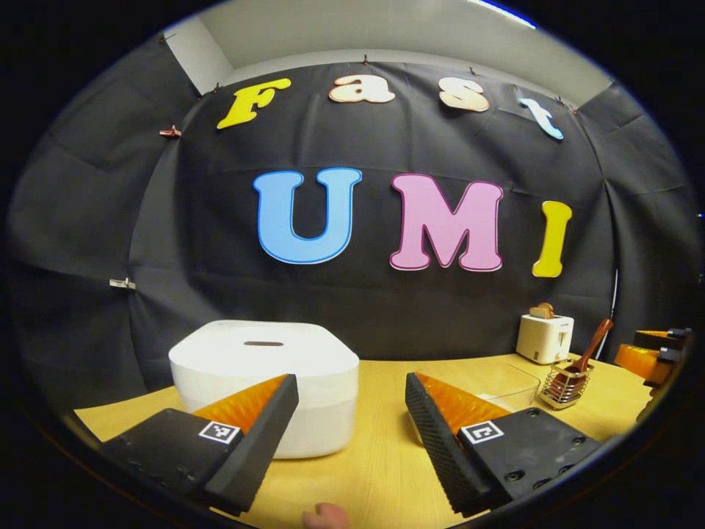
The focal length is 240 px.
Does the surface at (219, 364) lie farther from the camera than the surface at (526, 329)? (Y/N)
N

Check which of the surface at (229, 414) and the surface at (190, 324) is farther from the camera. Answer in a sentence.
The surface at (190, 324) is the more distant one.

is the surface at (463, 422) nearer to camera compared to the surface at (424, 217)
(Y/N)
Y

